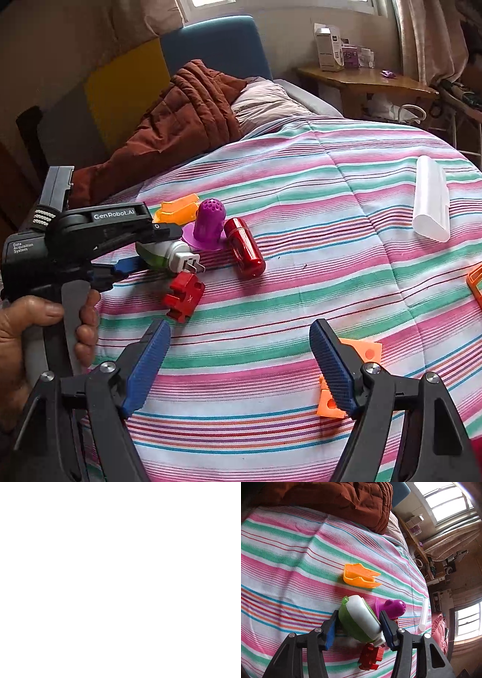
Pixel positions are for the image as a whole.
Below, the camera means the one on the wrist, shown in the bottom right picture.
What is the depth value of the point at 422,570? Roughly is fine. -> 1.44 m
I'd like to know which is nearer the camera: the point at 296,621 or the point at 347,532. -> the point at 296,621
the depth at the red block @ 371,656? Roughly is fine. -> 0.11 m
